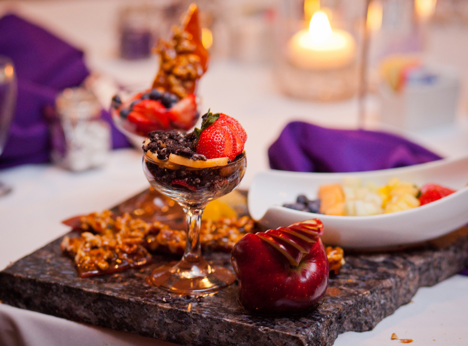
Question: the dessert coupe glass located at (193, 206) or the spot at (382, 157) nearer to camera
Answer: dessert coupe glass located at (193, 206)

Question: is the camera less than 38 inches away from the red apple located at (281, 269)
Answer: yes

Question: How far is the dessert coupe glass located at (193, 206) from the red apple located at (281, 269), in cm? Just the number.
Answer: 9.0

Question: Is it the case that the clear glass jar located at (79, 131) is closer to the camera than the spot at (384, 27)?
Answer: yes

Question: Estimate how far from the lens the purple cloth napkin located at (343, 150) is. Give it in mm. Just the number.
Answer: 799

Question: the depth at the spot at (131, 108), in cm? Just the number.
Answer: 72.3

